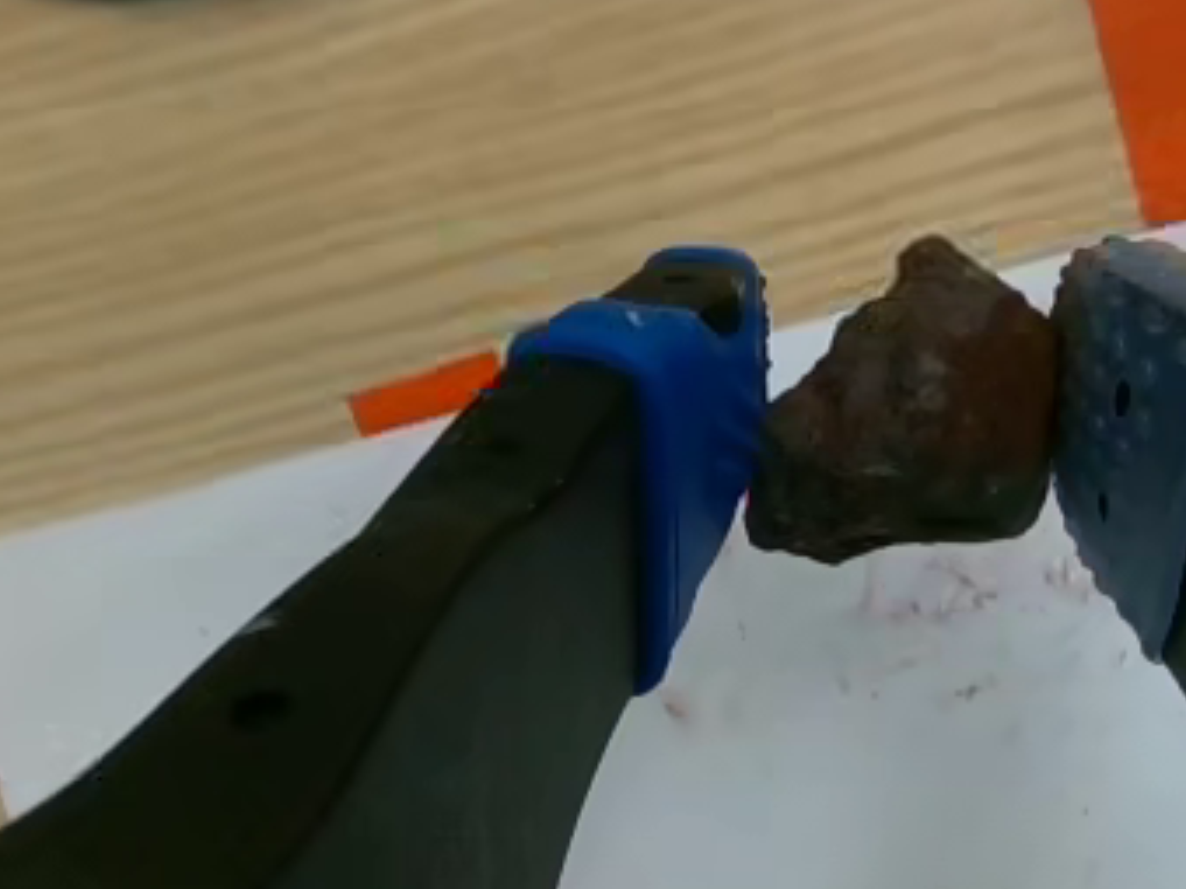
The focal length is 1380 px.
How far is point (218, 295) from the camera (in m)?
0.175
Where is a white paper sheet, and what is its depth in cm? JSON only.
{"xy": [918, 852], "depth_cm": 17.6}
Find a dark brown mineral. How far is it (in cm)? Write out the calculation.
Position in the image: (918, 432)
Endpoints: (887, 542), (952, 245)
Size in pixels = √((952 − 887)² + (542 − 245)²) = 304 px
Physical size ≈ 3.0 cm
Distance from the camera = focal length × physical size / size in pixels = 1380 × 3.0 / 304 = 13.6 cm
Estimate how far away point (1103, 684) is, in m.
0.174
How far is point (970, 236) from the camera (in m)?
0.172
